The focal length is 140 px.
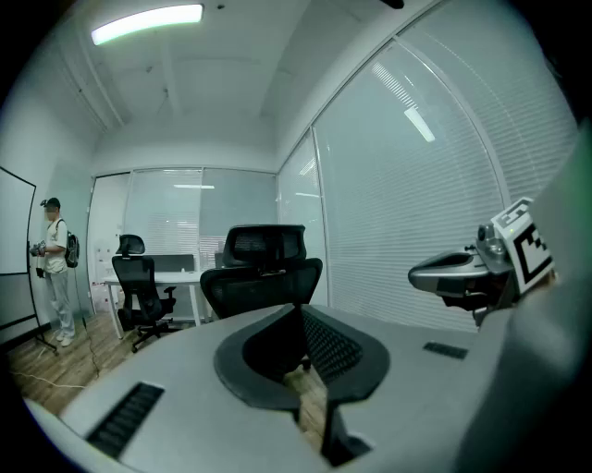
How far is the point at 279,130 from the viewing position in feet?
7.641

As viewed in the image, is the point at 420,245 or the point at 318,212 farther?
the point at 318,212

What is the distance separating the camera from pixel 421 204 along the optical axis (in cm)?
55.4

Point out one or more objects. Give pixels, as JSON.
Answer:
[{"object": "person", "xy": [54, 264]}]

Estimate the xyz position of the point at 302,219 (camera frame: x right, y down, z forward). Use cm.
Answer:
(7.6, -20.0, 160.0)

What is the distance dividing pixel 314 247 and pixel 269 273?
97.5 cm

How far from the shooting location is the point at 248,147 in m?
2.278

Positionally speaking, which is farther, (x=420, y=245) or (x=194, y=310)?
(x=194, y=310)

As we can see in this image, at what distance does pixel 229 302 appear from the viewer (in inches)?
19.12

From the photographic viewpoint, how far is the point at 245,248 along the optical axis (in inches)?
18.86

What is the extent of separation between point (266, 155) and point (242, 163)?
0.502m

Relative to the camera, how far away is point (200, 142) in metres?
1.900

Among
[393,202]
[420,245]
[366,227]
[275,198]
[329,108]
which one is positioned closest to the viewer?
[420,245]

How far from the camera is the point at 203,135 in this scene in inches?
75.73

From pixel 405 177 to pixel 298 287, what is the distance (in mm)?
803

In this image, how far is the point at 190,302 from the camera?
170.1 cm

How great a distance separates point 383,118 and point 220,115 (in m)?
3.040

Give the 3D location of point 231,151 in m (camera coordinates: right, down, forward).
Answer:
(-1.156, -1.538, 2.140)
